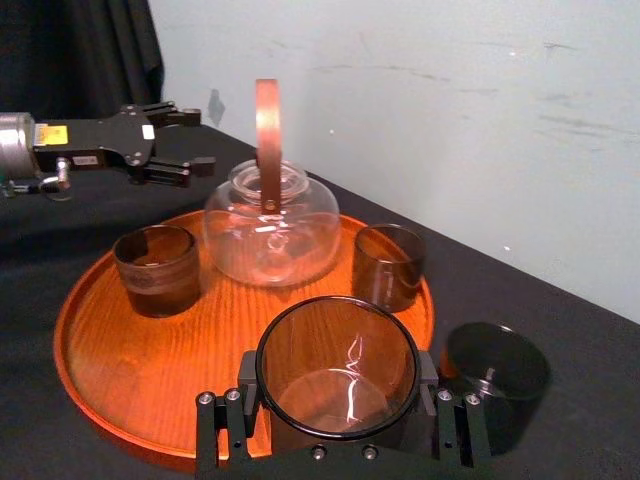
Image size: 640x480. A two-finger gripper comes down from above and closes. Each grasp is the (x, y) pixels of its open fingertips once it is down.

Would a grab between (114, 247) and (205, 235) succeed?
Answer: No

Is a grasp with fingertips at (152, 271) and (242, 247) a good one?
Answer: No

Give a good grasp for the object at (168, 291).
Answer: [[107, 282], [210, 259]]

